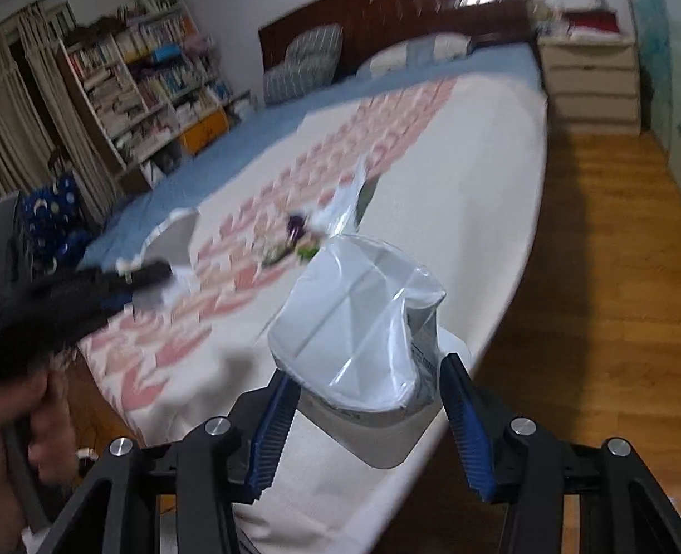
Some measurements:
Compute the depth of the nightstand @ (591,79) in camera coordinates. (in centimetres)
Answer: about 110.7 cm
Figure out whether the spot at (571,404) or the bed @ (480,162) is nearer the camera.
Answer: the bed @ (480,162)
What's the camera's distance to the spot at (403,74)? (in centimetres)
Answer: about 138.6 cm
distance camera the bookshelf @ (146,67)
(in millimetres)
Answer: about 2100 mm
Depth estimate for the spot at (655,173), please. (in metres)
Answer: about 0.923 m
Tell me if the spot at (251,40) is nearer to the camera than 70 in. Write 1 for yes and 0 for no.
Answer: 0
